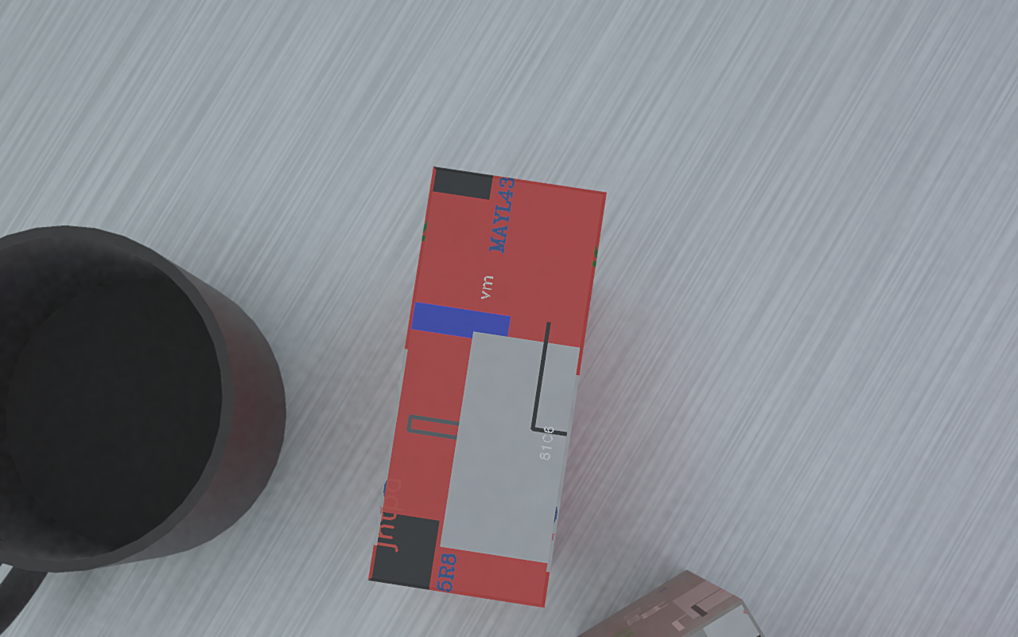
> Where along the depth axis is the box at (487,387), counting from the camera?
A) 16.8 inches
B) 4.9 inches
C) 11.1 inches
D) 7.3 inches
A)
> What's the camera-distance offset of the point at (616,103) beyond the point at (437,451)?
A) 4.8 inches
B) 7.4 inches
B)
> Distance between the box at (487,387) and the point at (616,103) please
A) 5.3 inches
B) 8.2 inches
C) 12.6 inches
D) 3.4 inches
B)
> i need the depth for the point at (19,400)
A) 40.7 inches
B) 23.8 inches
B)
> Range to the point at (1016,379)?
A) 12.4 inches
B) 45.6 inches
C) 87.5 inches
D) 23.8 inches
D)
